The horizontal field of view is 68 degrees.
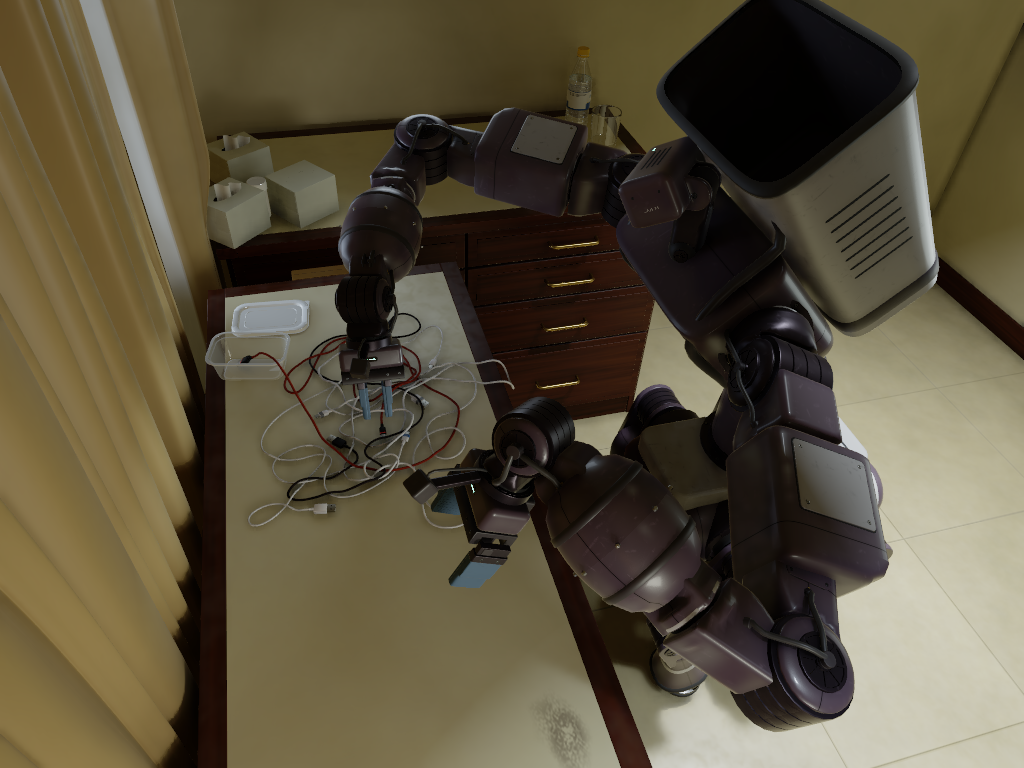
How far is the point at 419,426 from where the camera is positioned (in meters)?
1.270

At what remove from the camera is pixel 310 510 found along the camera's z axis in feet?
3.708

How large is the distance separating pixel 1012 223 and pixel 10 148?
296.5 cm

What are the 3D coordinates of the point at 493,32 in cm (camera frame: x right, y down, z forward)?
(-5.0, -95.0, 205.9)

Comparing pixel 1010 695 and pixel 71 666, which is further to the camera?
pixel 1010 695

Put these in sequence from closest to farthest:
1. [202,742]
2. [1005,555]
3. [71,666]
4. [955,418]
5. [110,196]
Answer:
[71,666]
[202,742]
[110,196]
[1005,555]
[955,418]

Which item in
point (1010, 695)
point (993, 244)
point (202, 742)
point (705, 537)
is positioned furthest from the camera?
point (993, 244)

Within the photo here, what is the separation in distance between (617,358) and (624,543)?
1.508 m

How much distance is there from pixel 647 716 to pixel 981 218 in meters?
2.214

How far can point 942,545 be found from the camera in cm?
207.3

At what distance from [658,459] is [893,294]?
52.1 centimetres

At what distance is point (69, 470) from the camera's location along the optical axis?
669 mm

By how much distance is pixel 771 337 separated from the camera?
967 millimetres

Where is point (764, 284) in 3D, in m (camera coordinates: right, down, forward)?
(0.330, -0.130, 0.996)

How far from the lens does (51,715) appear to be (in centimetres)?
55.8

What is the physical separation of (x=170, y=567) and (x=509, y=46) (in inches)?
65.01

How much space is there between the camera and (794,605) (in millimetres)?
770

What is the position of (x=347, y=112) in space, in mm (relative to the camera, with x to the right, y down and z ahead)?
(-453, -748, 2099)

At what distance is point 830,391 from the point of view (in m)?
0.942

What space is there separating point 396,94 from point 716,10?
37.36 inches

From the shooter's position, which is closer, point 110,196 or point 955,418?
point 110,196

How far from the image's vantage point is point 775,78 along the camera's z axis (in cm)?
113.2
